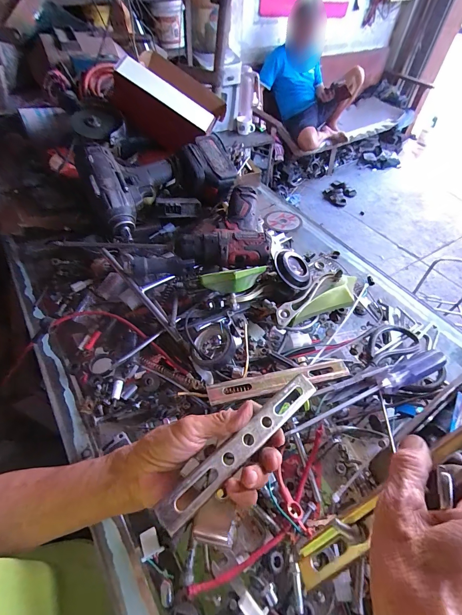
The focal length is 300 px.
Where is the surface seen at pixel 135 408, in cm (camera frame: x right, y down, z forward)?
(-11.3, 12.0, 35.3)

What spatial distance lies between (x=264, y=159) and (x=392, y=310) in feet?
7.132

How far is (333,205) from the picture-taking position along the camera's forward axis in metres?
2.538

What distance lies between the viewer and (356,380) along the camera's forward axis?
363mm

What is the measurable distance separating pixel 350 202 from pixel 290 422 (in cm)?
266.1

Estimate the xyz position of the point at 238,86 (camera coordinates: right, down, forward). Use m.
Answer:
(0.056, -1.760, 2.369)

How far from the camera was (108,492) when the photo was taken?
26.2 cm

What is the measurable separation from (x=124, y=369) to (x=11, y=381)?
3.557 ft

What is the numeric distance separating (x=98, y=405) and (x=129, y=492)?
12.5 centimetres

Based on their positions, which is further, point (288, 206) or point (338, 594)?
point (288, 206)

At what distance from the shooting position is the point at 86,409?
356 mm

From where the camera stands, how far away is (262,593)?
0.254 m

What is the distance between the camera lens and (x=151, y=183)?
54.4cm

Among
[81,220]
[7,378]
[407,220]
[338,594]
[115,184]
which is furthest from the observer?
[407,220]

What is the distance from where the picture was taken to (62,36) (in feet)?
3.471

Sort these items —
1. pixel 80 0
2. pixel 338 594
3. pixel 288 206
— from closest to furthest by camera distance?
pixel 338 594
pixel 288 206
pixel 80 0

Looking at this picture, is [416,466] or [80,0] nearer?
[416,466]

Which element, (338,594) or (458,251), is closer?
(338,594)

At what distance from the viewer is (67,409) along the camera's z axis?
36.4cm

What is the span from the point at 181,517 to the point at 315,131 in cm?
287.6

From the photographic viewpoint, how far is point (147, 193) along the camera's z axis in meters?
0.525

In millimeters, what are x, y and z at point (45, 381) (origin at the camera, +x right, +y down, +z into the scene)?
(-241, 97, 388)

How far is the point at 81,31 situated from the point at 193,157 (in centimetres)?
105.0
